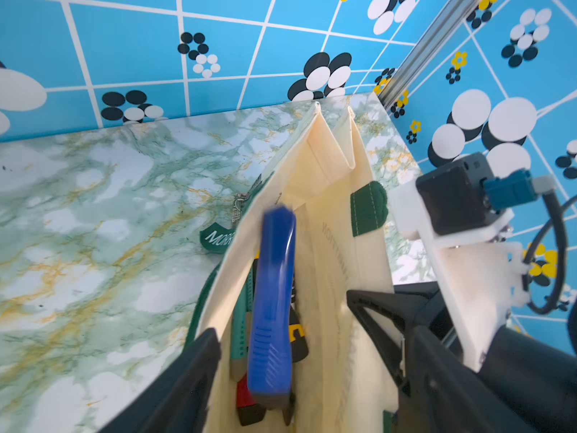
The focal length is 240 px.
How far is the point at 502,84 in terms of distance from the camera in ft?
1.42

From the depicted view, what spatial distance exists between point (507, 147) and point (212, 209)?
58.5cm

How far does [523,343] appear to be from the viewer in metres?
0.12

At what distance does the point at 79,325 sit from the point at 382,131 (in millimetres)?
618

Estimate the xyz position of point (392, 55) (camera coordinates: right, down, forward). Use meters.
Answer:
(0.239, -0.345, 0.517)

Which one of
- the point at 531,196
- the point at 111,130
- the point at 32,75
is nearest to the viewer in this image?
the point at 531,196

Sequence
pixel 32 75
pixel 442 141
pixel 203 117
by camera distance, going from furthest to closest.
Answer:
pixel 442 141, pixel 203 117, pixel 32 75

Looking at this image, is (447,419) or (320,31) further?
(320,31)

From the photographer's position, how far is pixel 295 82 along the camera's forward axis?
0.46 m

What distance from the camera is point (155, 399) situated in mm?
68

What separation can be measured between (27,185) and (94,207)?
0.07 m

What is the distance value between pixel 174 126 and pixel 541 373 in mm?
471

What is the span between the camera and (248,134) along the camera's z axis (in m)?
0.45

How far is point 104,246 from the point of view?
32.4cm

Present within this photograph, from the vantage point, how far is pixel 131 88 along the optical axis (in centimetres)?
34.1

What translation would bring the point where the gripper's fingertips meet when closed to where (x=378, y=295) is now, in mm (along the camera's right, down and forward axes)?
(62, 12, 88)

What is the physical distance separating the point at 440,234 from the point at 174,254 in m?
0.33

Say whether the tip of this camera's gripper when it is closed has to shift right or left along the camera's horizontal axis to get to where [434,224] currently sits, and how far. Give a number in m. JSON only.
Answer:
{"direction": "right", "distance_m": 0.065}

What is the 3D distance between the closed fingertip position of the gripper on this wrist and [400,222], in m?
0.08

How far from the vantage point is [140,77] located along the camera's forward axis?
0.33 metres

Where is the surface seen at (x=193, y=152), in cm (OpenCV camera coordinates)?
(-15.0, -9.8, 40.0)

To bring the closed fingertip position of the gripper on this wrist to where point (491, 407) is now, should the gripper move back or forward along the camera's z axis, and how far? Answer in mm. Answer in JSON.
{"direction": "back", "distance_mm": 39}

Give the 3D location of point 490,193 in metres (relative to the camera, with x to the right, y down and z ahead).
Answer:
(0.098, -0.010, 0.108)

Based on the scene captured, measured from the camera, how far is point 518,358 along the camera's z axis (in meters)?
0.11

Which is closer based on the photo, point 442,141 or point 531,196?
point 531,196

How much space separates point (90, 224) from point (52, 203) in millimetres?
47

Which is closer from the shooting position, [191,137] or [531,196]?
[531,196]
